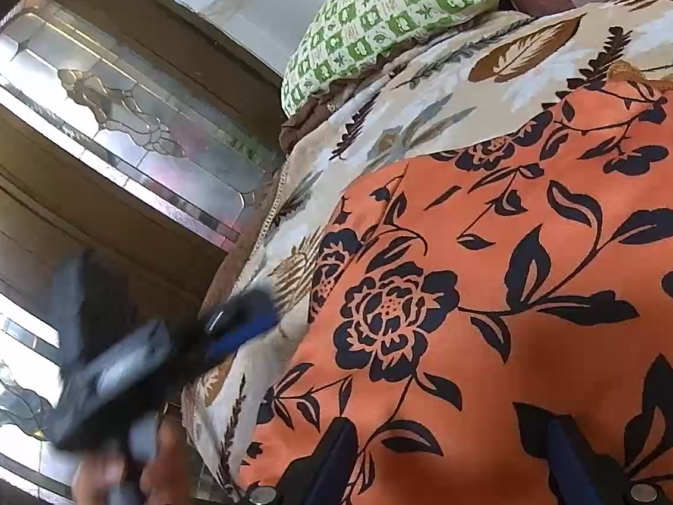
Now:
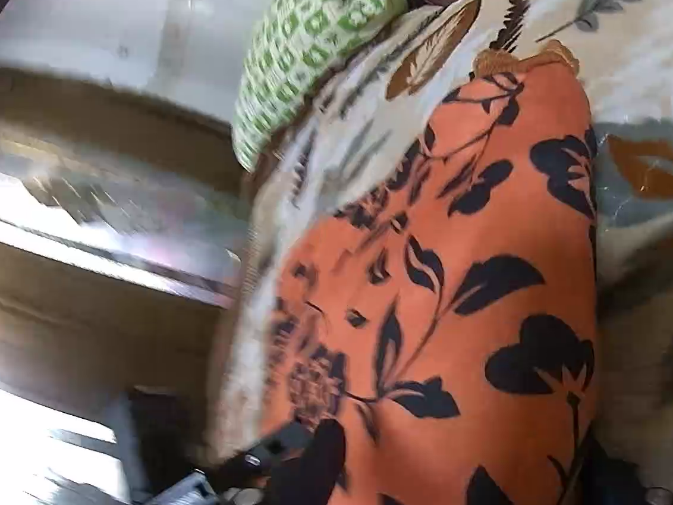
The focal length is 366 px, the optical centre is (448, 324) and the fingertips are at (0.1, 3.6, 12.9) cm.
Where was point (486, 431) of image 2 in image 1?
[665, 329]
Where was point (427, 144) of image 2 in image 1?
[566, 116]
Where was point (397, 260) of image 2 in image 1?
[535, 198]
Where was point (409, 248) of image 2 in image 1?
[553, 190]
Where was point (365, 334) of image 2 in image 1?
[492, 255]
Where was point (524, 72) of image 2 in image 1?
[658, 89]
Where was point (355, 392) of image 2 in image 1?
[475, 307]
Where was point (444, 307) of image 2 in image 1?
[606, 238]
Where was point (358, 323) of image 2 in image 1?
[477, 246]
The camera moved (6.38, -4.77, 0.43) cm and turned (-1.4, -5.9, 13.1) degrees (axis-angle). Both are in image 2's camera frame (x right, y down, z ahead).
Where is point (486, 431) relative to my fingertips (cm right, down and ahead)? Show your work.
Same point in image 1: (665, 329)
Lens distortion: too large to triangulate
Depth ~ 9.1 cm
Right of the camera = (x - centre x) * depth / focal length = (486 - 448) * 9.1 / 366 = 0.9 cm
Down from the camera = (y - centre y) * depth / focal length = (431 - 324) * 9.1 / 366 = 2.7 cm
Offset = (right, down, depth) - fingertips = (0.9, 2.7, 9.1) - (0.1, 3.6, 12.9) = (0.8, -0.9, -3.8) cm
If I closed now, would that point be between the fingertips? no
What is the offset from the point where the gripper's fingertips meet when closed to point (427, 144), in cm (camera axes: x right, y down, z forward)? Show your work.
Same point in image 1: (566, 116)
Lens distortion: too large to triangulate
Depth ~ 15.9 cm
Right of the camera ~ -1.0 cm
Down from the camera ~ -8.5 cm
Offset = (right, down, depth) - fingertips = (-1.0, -8.5, 15.9) - (0.1, 3.6, 12.9) = (-1.1, -12.1, 3.0) cm
If I closed now, would that point be between the fingertips? no
